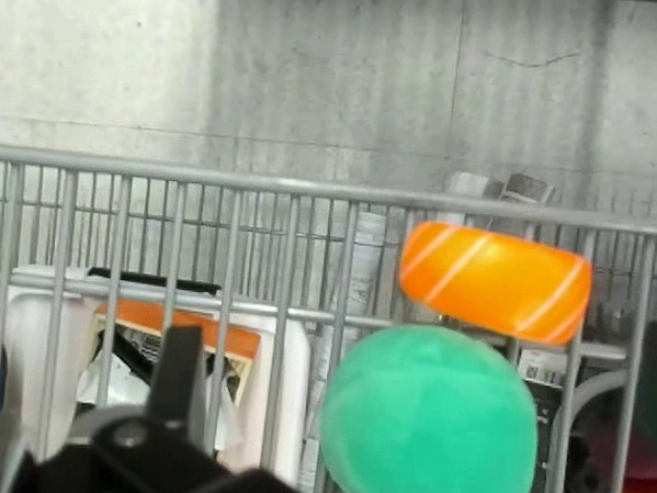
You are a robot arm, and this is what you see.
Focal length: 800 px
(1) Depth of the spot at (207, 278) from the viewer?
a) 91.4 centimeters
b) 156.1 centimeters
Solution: a)
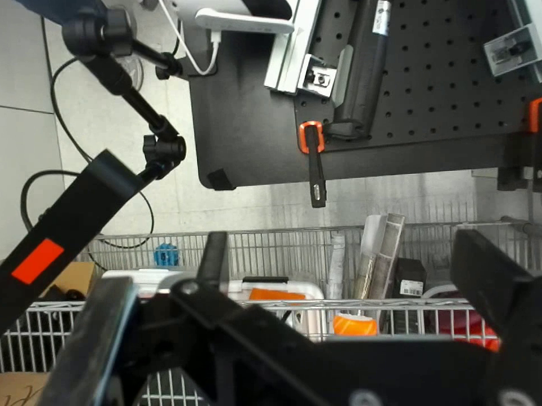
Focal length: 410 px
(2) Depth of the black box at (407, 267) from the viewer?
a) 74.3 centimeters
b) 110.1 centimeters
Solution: b)
